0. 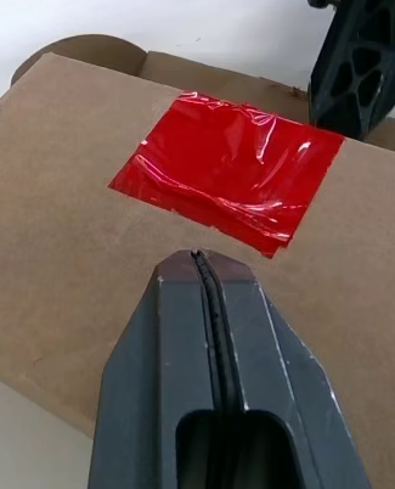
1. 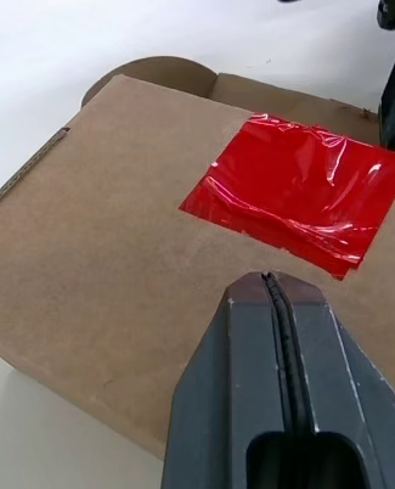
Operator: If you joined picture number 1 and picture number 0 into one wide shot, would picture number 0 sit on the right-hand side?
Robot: Yes.
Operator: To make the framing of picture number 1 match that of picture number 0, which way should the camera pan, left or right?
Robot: Right.
